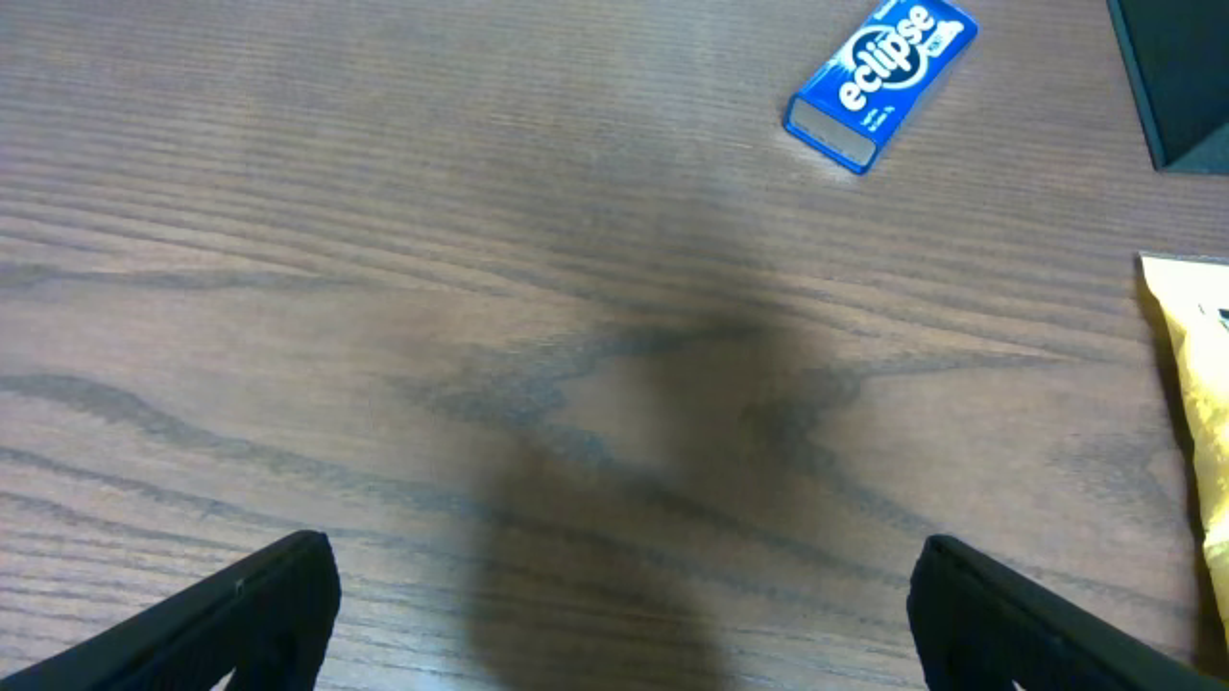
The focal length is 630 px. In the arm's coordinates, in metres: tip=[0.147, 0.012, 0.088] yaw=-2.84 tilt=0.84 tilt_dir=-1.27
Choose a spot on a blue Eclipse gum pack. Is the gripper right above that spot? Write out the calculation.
Blue Eclipse gum pack: pixel (847, 112)
Spot straight below the gripper: (614, 582)
Error right in the image ≈ 0.083 m
Error up in the image ≈ 0.160 m
Image right, in the arm's axes = (cos(yaw), sin(yaw)) = (cos(-2.84), sin(-2.84)) = (-0.955, -0.297)
Image up, in the arm's axes = (-sin(yaw), cos(yaw)) = (0.297, -0.955)
Move = error right * image right + error up * image up = 0.083 * (-0.955, -0.297) + 0.160 * (0.297, -0.955) = (-0.032, -0.177) m
New position = tip + move = (0.147, 0.012) + (-0.032, -0.177) = (0.115, -0.165) m
Length of the move = sqrt((-0.032)^2 + (-0.177)^2) = 0.180 m
Lined up (within 0.02 m)? 0.180 >= 0.02, so no
